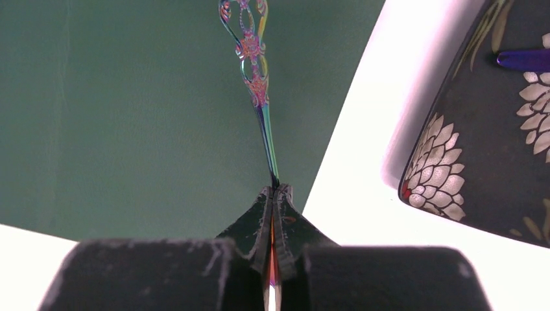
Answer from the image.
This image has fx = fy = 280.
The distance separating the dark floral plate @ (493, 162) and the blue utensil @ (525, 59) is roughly 85 millimetres.
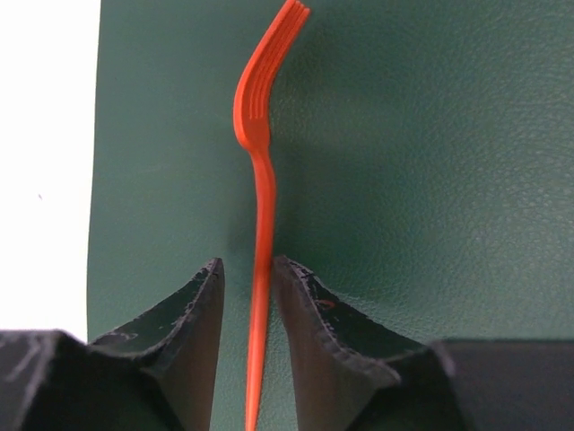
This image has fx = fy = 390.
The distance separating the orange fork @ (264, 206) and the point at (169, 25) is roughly 78 millimetres.
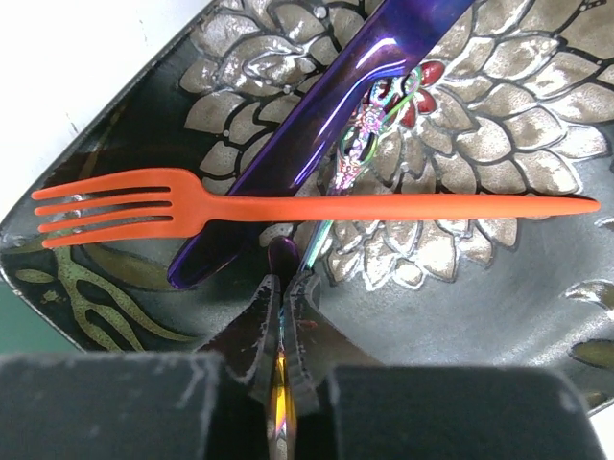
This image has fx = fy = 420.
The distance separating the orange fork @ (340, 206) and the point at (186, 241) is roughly 53 millimetres.
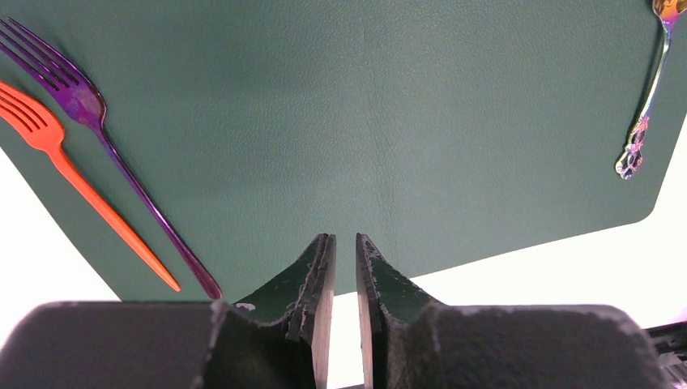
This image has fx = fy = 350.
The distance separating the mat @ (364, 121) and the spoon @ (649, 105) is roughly 171 millimetres.
